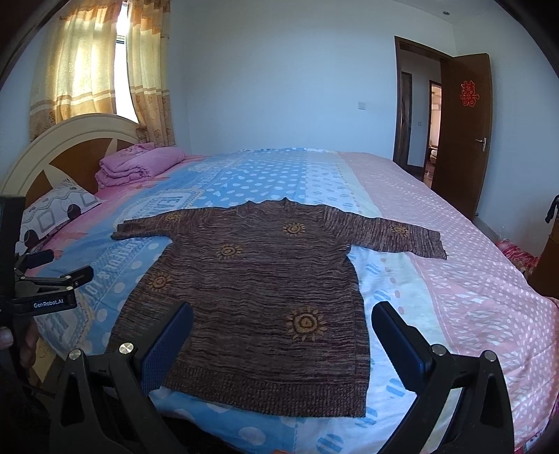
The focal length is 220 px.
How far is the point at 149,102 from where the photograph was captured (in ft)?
4.19

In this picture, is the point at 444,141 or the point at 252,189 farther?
the point at 444,141

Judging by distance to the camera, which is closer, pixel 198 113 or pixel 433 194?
pixel 433 194

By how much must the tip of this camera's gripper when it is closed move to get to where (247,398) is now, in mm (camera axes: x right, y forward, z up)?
(-40, 69, -149)

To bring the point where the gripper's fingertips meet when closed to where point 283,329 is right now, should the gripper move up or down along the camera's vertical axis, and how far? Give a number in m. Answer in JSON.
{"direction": "down", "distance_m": 0.083}

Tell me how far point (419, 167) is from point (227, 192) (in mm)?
4411

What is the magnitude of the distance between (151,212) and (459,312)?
0.86 meters

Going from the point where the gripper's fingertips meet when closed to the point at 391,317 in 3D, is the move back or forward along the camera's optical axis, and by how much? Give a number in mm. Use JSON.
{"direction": "back", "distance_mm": 40}

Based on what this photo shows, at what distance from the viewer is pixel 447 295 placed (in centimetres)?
28.6

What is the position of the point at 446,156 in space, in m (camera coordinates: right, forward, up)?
(2.130, 1.996, 1.078)

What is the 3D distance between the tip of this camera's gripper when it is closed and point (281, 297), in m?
0.19

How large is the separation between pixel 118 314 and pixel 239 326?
228 mm

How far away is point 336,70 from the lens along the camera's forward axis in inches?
68.74

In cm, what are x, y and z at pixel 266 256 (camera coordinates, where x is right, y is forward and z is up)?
(-2.7, 40.1, -3.1)

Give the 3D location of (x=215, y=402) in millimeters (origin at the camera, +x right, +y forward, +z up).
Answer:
(-79, 192, -192)

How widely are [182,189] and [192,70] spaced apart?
221.0 centimetres

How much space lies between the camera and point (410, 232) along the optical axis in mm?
463

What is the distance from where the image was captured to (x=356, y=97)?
6.188 feet

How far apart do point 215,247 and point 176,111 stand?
89.44 inches

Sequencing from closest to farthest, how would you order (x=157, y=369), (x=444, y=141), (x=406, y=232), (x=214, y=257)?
(x=157, y=369), (x=214, y=257), (x=406, y=232), (x=444, y=141)

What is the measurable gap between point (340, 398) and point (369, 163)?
1164mm

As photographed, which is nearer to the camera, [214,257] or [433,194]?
[214,257]

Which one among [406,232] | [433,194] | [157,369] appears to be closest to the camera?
[157,369]

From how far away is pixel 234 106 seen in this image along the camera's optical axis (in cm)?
207.6

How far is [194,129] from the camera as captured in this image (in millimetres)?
2236

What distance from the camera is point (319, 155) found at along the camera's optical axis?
1.27 m

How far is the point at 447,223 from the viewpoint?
0.50m
